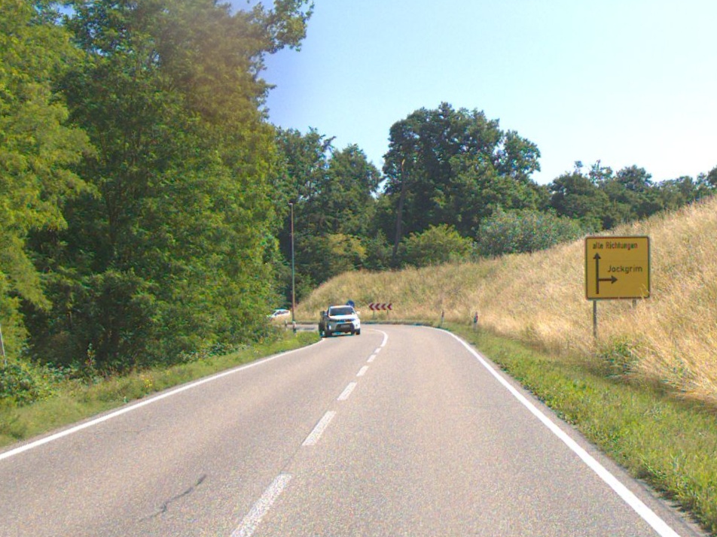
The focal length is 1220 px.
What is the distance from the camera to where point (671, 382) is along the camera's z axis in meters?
19.2

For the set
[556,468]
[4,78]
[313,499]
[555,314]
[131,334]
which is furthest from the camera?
[555,314]

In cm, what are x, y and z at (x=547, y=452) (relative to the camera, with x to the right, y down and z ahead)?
(190, 176, 1209)

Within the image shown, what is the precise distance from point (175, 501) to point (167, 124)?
80.5 feet

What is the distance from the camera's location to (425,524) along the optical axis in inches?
322

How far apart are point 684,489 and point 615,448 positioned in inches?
117

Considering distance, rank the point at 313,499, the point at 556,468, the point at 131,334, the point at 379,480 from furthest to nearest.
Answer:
the point at 131,334, the point at 556,468, the point at 379,480, the point at 313,499

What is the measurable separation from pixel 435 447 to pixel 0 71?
13036mm

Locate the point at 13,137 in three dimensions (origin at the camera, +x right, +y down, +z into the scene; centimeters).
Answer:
(-662, -241, 2406)

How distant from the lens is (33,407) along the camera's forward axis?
51.4 ft

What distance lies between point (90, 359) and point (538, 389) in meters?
17.3

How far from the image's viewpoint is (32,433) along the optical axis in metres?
13.7

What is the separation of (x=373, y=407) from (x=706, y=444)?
6.56m

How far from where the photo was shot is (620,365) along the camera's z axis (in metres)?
23.1

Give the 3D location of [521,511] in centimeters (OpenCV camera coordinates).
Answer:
(116, 166, 858)

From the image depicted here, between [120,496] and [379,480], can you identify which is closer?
[120,496]

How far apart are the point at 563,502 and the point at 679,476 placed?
1101mm

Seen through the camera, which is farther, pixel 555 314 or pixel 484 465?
pixel 555 314

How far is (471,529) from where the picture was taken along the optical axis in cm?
814

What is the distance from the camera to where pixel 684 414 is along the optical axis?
13.5 metres

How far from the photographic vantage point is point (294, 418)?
50.7ft

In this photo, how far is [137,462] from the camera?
11.3 meters

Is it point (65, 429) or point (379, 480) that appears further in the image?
point (65, 429)
